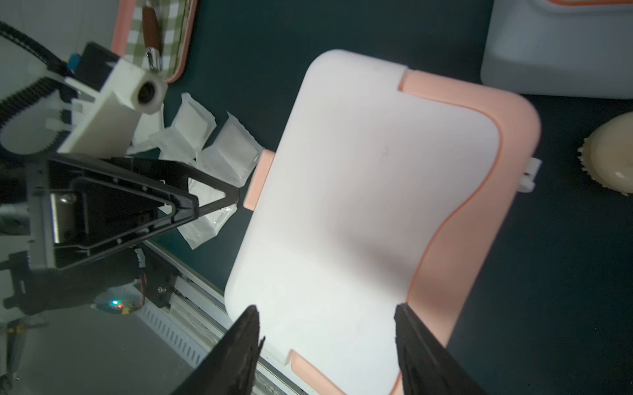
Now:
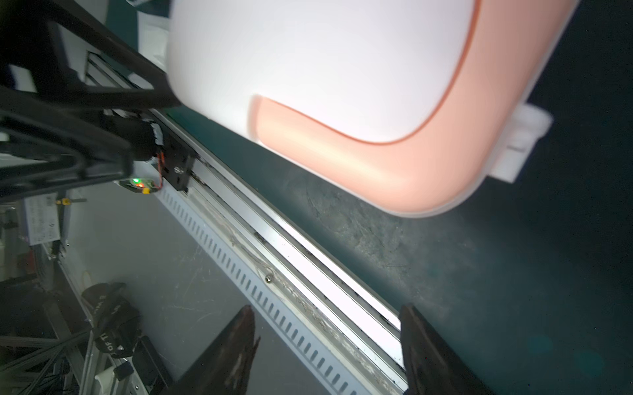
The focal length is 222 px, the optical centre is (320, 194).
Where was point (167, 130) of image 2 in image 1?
[150, 254]
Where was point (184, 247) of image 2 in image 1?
[165, 362]
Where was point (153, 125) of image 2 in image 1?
[137, 251]
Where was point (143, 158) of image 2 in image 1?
[125, 281]
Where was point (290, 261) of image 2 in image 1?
[269, 362]
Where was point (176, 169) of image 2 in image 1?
[159, 289]
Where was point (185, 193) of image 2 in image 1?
[167, 309]
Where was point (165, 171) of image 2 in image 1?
[147, 291]
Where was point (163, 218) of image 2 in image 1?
[142, 335]
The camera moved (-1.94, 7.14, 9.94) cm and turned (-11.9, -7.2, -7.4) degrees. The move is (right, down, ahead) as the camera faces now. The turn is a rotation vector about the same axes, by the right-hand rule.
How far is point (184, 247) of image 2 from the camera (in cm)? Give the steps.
Same point in image 1: (165, 362)
Lens distortion: small, but non-square pixels can throw off triangulation
Depth by eye ≈ 37.7 cm
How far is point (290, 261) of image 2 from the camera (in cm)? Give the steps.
Same point in image 1: (269, 362)
Lens distortion: small, but non-square pixels can throw off triangulation
Depth by eye ≈ 27.8 cm
